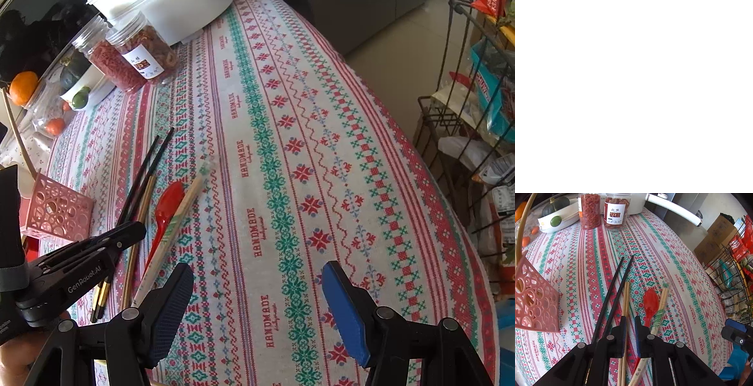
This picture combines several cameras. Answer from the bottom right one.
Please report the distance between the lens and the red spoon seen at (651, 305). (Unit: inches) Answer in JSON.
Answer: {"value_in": 6}
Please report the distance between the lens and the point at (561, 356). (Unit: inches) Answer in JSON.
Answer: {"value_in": 3}
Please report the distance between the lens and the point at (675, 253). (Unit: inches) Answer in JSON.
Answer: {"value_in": 9}
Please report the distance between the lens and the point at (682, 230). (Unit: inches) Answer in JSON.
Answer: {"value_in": 35}
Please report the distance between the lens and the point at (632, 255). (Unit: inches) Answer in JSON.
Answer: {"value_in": 8}
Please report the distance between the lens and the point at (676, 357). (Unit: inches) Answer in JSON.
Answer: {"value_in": 2}
